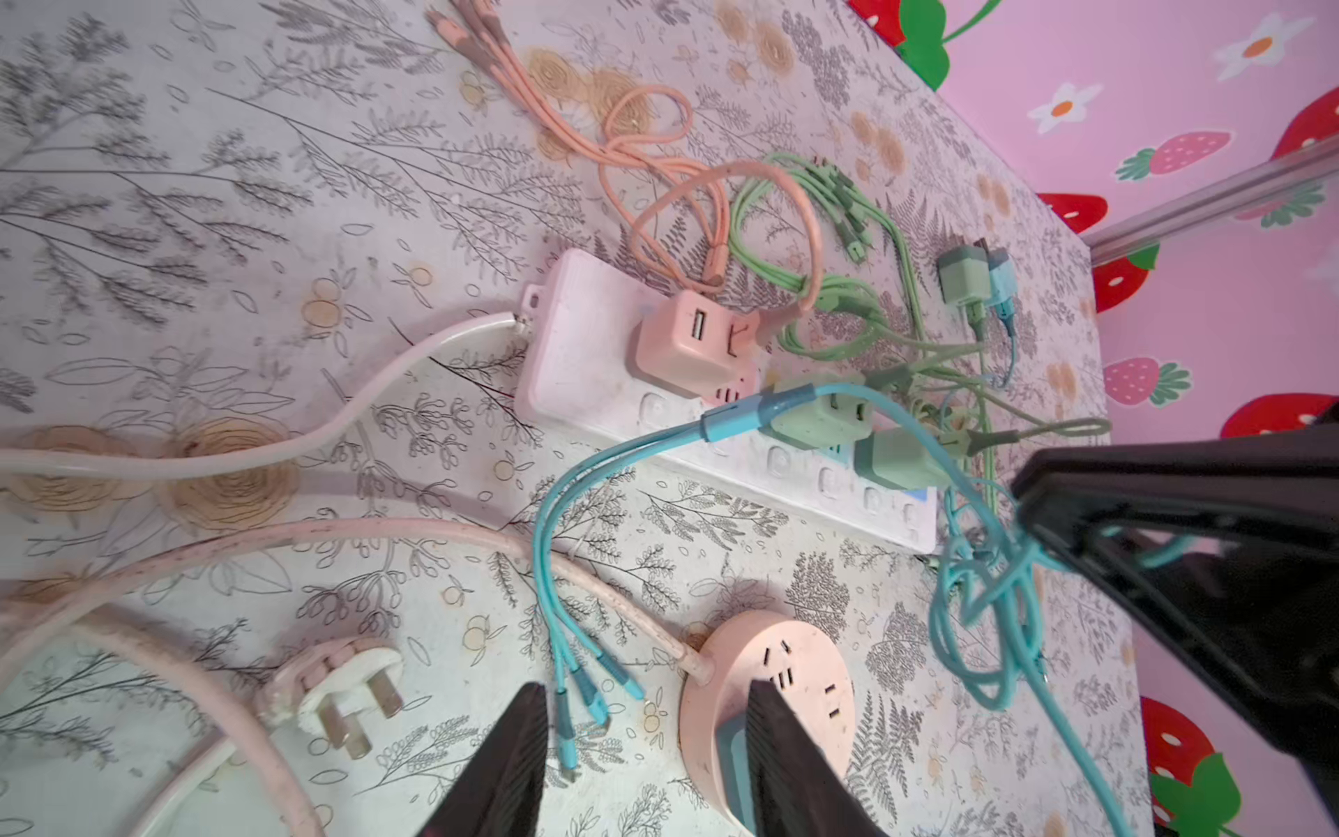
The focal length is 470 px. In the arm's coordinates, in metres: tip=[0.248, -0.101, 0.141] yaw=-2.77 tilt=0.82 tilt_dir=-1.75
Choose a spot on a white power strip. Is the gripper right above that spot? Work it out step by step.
White power strip: at (579, 393)
Spot straight below the gripper: (493, 620)
Error right in the picture ≈ 0.024 m
Error up in the picture ≈ 0.093 m
Picture right, in the arm's axes = (cos(yaw), sin(yaw)) = (cos(-2.77), sin(-2.77)) = (-0.932, -0.363)
Picture up, in the arm's axes = (-sin(yaw), cos(yaw)) = (0.363, -0.932)
Move = error right × picture right + error up × picture up = 0.024 × (-0.932, -0.363) + 0.093 × (0.363, -0.932) = (0.011, -0.095) m
Goal = tip + move = (0.248, -0.101) + (0.011, -0.095) = (0.259, -0.196) m
Distance to move = √(0.011² + (-0.095)²) = 0.096 m
Lined up (within 0.02 m)? 0.096 ≥ 0.02, so no
